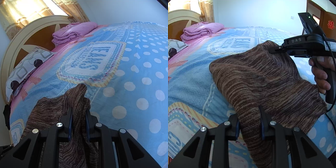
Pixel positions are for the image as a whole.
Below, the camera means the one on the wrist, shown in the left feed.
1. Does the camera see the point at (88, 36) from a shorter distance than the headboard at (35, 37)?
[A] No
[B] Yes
B
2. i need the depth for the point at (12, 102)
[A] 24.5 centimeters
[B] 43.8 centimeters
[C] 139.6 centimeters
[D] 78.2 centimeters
B
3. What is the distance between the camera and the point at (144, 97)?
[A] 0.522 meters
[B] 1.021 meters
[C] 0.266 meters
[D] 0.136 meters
D
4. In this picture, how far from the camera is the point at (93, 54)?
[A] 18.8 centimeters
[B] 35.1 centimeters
B
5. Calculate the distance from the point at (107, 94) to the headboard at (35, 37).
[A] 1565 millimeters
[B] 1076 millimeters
B
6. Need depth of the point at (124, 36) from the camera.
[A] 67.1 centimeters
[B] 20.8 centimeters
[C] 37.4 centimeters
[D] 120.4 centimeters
C
